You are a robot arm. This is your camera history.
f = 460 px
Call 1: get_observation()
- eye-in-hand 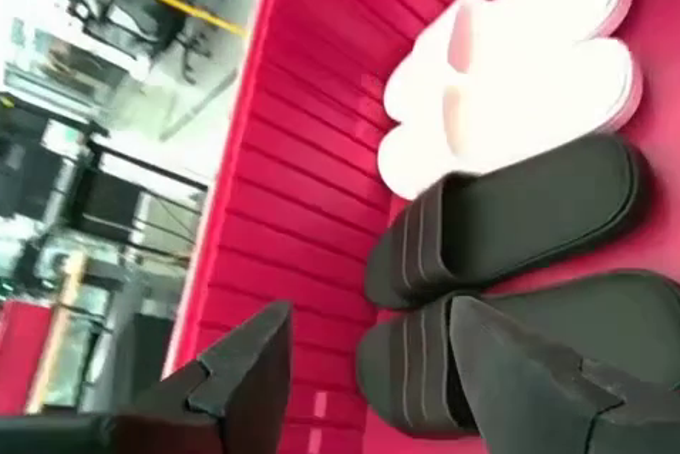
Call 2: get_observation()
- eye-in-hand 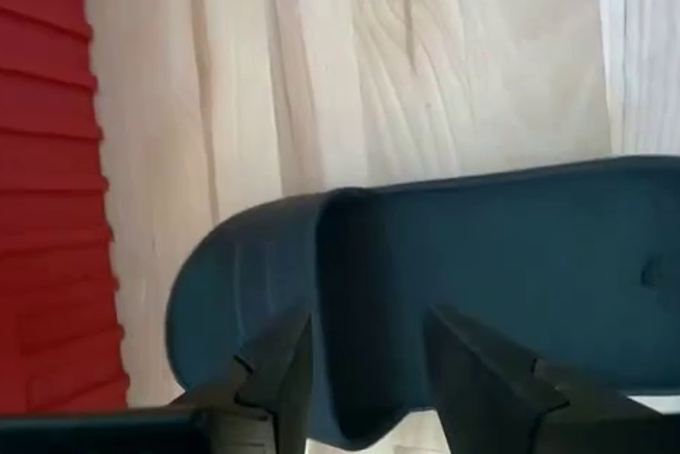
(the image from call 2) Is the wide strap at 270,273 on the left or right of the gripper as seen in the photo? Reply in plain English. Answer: To grasp the wide strap at 270,273, the jaws have to slide left.
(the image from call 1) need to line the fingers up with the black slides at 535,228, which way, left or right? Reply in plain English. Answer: In the photo, the black slides at 535,228 is found to the right of the gripper.
